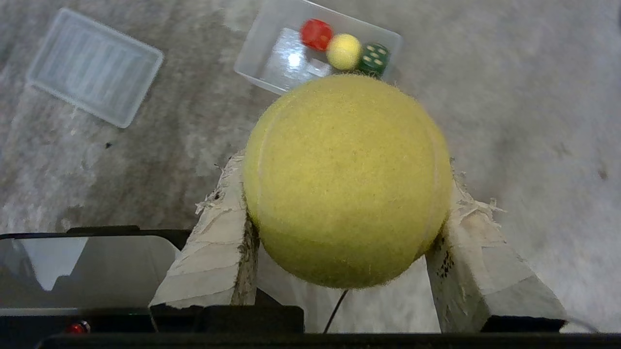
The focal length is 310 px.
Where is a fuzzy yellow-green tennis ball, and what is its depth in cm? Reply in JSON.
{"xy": [343, 51], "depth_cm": 58.6}
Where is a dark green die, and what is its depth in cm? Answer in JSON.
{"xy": [376, 55], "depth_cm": 58.6}
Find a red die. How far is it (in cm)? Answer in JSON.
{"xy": [316, 30], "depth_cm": 59.3}
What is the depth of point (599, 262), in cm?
59.8
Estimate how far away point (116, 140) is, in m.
0.666
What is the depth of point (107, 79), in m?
0.676
